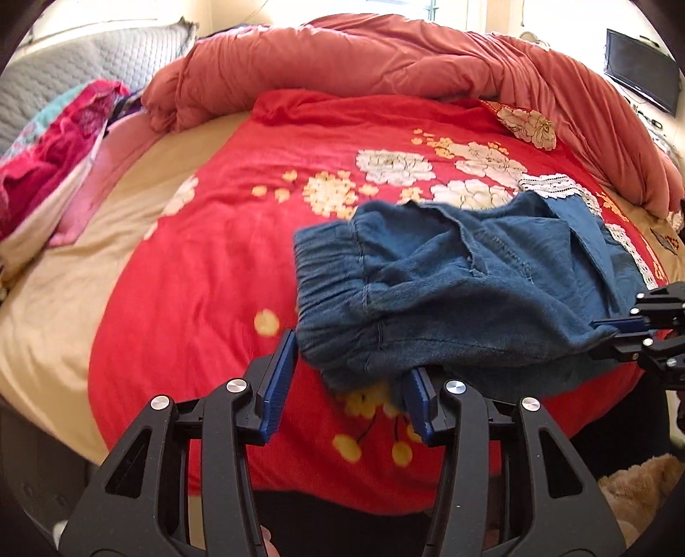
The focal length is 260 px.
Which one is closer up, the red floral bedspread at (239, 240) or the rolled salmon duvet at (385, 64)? The red floral bedspread.
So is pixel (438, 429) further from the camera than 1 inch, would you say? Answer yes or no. Yes.
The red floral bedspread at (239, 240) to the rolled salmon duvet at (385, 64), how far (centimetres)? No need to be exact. Approximately 55 centimetres.
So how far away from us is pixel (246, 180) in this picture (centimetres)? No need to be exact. Approximately 30 centimetres.
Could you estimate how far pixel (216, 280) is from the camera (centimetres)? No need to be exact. Approximately 19 centimetres.
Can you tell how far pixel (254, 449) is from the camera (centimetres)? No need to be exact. Approximately 11 centimetres.
